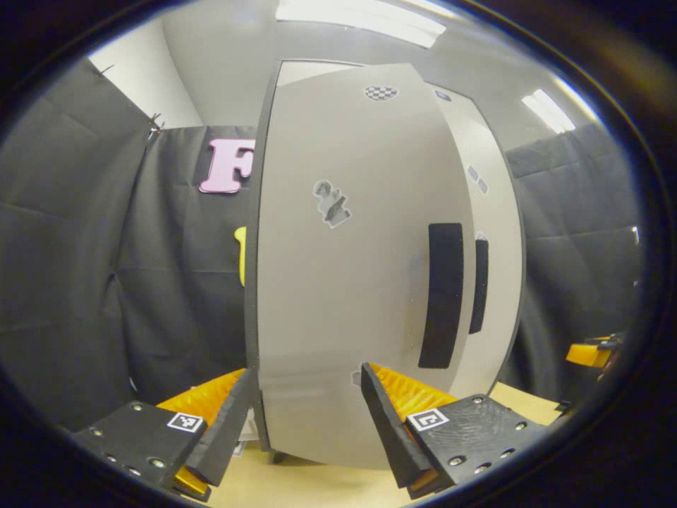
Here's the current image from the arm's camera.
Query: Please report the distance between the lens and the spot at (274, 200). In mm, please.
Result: Approx. 299 millimeters
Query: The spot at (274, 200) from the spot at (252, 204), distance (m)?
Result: Approx. 0.034 meters
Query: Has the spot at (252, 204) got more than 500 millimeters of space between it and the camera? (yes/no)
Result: No
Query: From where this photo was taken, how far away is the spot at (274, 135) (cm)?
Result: Approx. 31.1 centimeters
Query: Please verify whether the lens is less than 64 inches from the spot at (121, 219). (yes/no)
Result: Yes
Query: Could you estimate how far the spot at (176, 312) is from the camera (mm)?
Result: Approx. 713 millimeters
